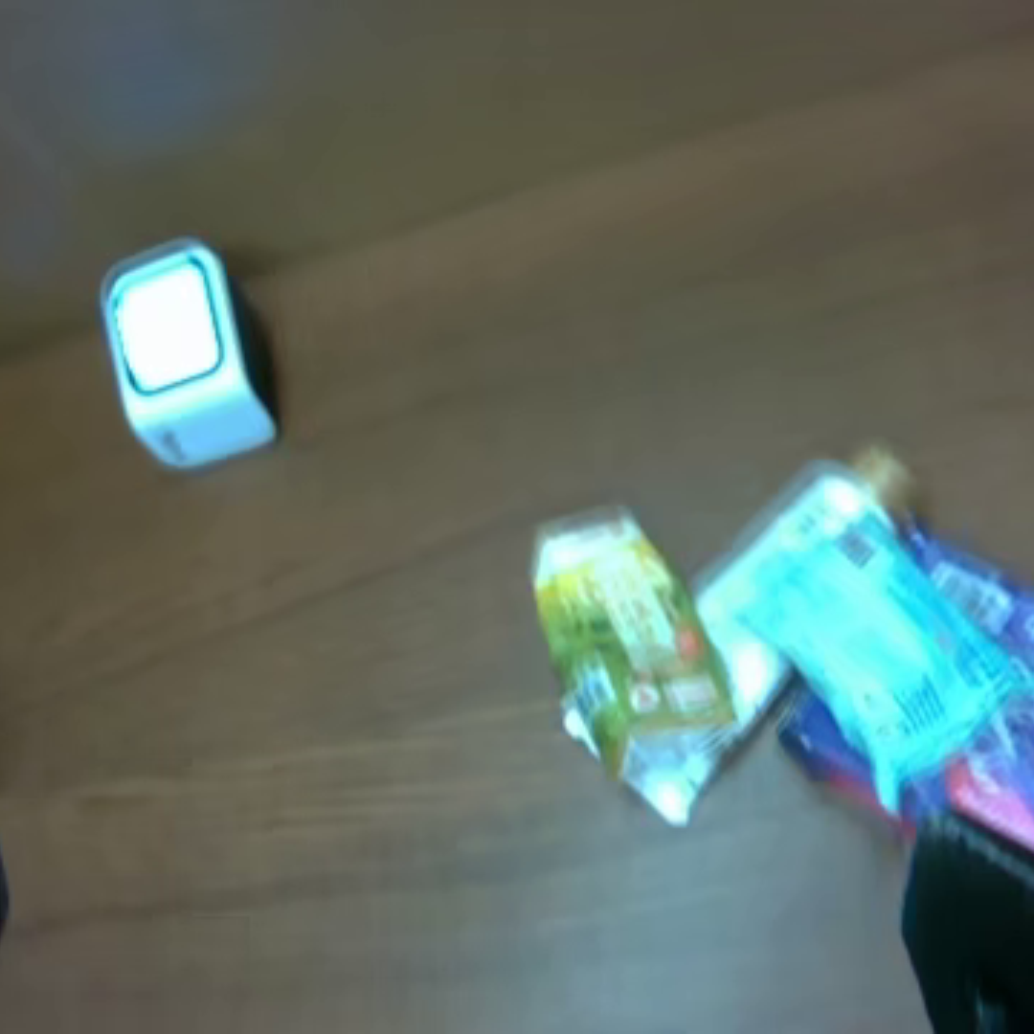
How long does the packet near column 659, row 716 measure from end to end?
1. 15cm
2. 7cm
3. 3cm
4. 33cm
1.

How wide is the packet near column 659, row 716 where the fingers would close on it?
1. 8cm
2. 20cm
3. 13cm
1.

